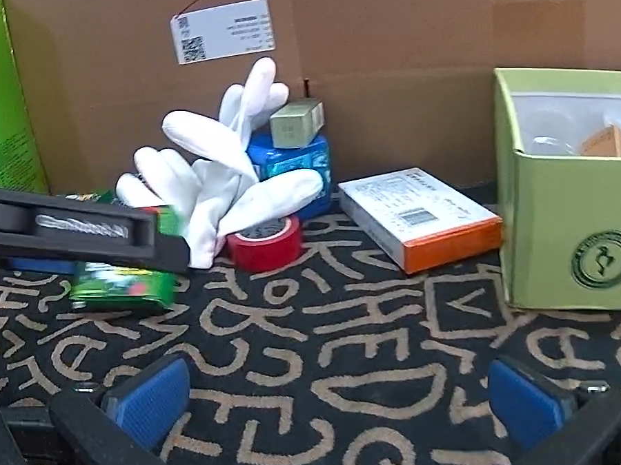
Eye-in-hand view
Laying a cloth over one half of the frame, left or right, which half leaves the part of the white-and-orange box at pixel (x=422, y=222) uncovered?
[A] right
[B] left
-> [B]
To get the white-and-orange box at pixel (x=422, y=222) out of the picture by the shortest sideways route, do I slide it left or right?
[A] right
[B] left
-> [A]
